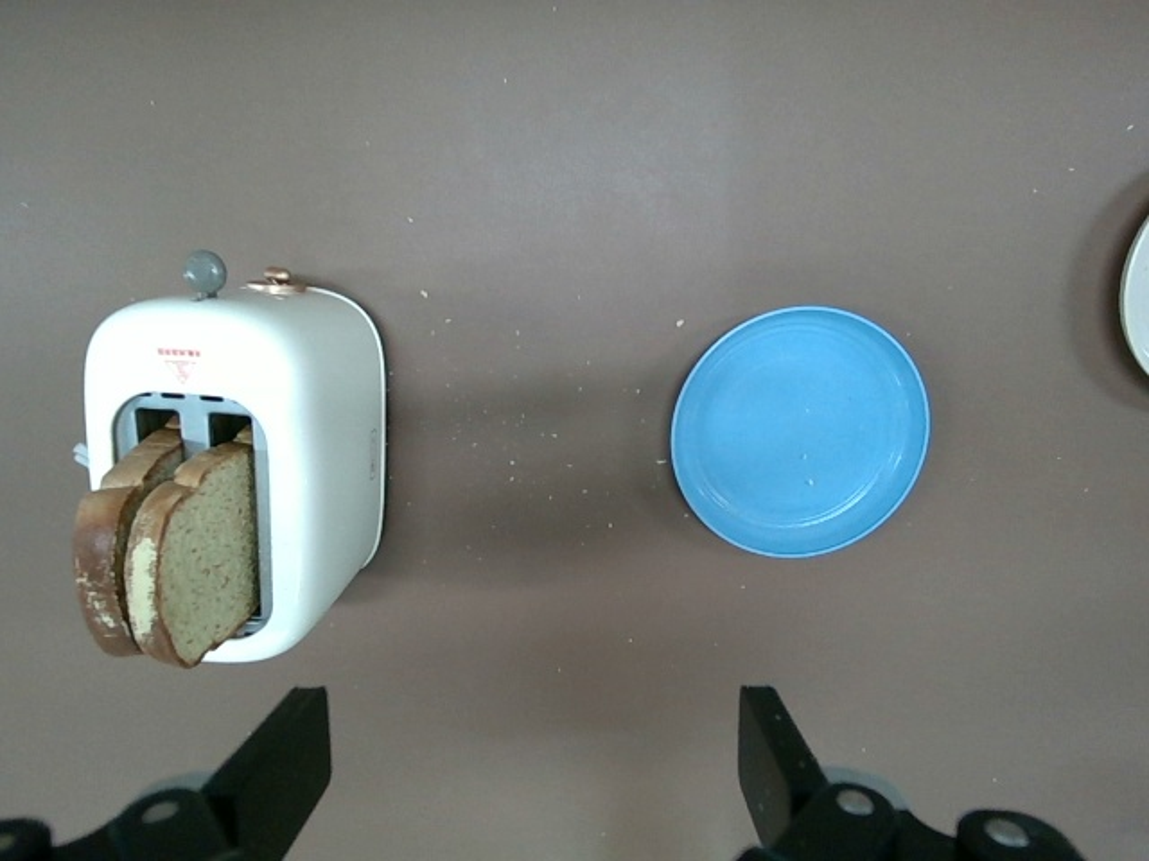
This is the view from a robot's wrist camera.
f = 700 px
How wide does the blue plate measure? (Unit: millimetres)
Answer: 200 millimeters.
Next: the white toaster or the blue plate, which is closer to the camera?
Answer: The white toaster.
